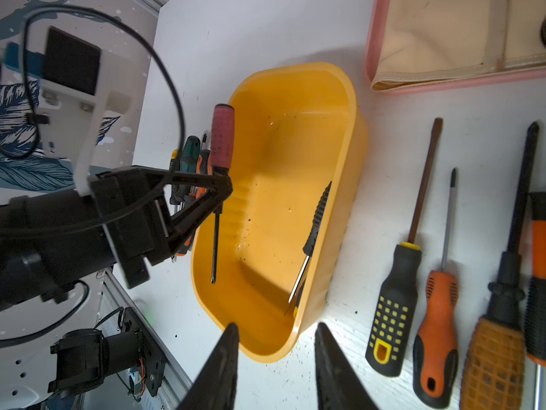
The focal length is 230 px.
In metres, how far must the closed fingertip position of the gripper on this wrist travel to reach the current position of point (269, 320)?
0.161

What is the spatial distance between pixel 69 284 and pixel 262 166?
8.46 inches

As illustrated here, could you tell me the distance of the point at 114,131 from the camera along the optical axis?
24.68 inches

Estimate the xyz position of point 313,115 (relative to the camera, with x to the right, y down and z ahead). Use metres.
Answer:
(0.046, -0.094, 0.258)

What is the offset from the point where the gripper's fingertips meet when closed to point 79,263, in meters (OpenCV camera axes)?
(-0.111, -0.018, 0.036)

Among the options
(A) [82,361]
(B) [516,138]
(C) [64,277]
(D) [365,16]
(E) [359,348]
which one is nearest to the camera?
(C) [64,277]

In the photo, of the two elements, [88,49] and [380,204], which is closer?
[88,49]

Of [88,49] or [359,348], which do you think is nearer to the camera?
[88,49]

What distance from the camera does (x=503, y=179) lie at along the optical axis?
0.159m

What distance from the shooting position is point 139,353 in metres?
0.444

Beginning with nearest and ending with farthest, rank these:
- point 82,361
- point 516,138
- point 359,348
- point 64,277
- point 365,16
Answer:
1. point 64,277
2. point 516,138
3. point 359,348
4. point 365,16
5. point 82,361

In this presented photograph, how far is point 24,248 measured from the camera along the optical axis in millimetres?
115

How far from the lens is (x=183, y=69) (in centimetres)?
48.7

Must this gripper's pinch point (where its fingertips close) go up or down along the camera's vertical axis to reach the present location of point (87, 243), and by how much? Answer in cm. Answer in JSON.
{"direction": "up", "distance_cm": 2.9}

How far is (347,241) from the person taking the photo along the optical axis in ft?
0.733

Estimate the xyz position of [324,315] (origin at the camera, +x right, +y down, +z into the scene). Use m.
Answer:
(0.052, 0.103, 0.231)

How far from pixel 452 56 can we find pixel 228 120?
0.182 m

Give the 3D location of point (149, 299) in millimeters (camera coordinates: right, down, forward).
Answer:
(-254, 181, 472)

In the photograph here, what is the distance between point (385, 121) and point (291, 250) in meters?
0.152

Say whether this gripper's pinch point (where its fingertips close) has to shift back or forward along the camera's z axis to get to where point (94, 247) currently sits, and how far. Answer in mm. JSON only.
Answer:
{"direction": "forward", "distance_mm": 39}

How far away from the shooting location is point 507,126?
0.160m

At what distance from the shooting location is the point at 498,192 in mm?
160

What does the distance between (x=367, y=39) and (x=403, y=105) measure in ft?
0.240

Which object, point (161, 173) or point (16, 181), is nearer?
point (161, 173)

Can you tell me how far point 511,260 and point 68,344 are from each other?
57.0 centimetres

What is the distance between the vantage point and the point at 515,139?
157 mm

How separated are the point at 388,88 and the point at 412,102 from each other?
24 mm
